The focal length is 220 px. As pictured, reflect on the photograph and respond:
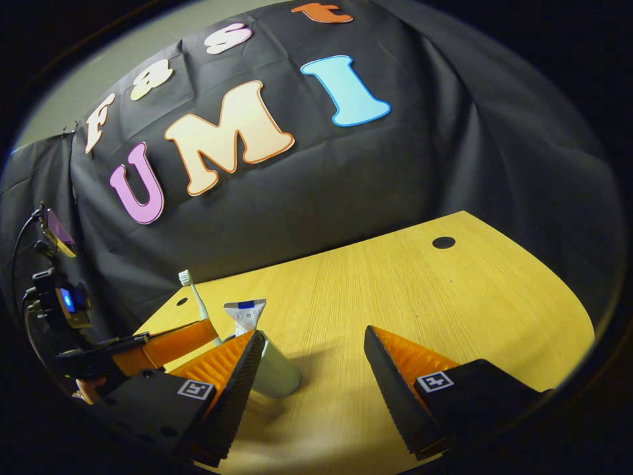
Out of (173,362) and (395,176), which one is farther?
(395,176)

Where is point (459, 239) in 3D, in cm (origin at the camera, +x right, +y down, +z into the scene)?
(29.0, 0.2, 35.9)

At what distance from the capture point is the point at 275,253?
0.618 meters

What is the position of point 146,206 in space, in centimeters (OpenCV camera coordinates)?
(-56.6, -12.2, 53.1)

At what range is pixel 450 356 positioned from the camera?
6.40 inches

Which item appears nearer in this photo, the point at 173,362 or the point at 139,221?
the point at 173,362

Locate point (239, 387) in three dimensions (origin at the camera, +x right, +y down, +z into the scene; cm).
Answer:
(-3.8, 8.4, 7.4)

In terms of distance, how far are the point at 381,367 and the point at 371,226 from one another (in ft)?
1.716

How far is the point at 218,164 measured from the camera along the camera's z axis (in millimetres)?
510

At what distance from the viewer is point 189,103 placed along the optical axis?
426mm

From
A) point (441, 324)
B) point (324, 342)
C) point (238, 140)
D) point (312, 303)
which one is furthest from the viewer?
point (238, 140)

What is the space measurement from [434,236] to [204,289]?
2.241 feet

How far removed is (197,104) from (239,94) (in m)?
0.137

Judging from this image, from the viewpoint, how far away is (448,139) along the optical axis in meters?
0.481

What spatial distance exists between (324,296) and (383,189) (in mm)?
365

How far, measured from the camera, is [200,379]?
0.227ft

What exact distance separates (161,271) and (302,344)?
662 mm

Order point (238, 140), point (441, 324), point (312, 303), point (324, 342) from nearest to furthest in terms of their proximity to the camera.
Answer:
point (441, 324)
point (324, 342)
point (312, 303)
point (238, 140)

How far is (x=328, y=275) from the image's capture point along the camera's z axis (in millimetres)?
436

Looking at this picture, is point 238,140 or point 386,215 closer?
point 238,140

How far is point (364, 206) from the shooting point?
56.8 cm

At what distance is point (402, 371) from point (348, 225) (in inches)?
20.68

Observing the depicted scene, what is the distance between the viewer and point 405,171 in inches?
20.67
